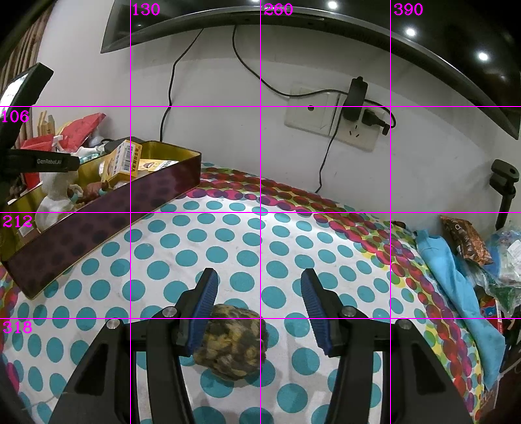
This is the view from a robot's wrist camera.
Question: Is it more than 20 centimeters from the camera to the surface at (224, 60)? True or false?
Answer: true

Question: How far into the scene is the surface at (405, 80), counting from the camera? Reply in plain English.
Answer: 21.7 centimeters, roughly.

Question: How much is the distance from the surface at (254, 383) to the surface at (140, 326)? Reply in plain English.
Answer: Roughly 9.8 centimeters.

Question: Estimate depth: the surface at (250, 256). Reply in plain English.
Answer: It's roughly 22.2 centimeters from the lens.

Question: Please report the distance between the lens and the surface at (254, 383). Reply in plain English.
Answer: Depth: 11.2 centimeters.

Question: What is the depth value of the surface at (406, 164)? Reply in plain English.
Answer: Its depth is about 29.5 centimeters.

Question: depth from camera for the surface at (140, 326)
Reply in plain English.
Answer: Roughly 6.6 centimeters.

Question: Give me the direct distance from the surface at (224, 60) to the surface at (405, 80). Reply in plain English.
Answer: Straight line: 35.1 centimeters.

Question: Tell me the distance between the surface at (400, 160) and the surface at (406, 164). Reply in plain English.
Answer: It comes to 1.6 centimeters.

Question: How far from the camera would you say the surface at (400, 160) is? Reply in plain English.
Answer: It's 29.7 centimeters away.

